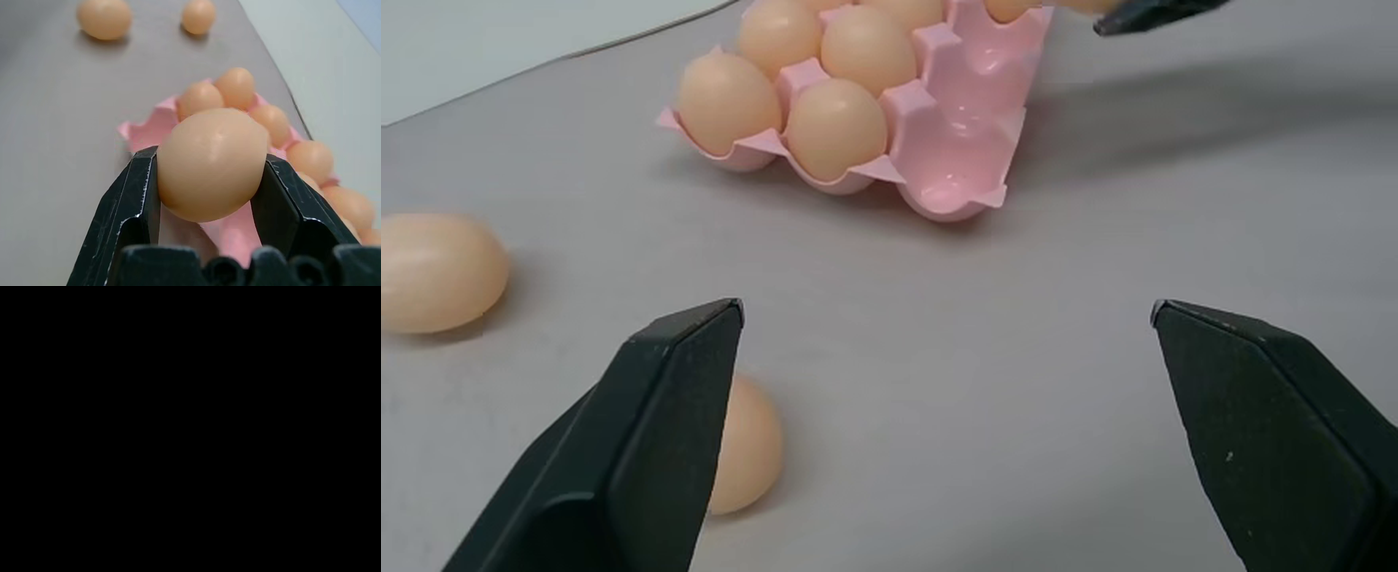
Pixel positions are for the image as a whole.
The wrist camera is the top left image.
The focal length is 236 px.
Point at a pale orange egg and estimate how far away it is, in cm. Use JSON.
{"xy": [208, 139], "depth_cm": 7.9}
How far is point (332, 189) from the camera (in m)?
0.20
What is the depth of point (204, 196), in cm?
7.7
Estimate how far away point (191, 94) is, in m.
0.18
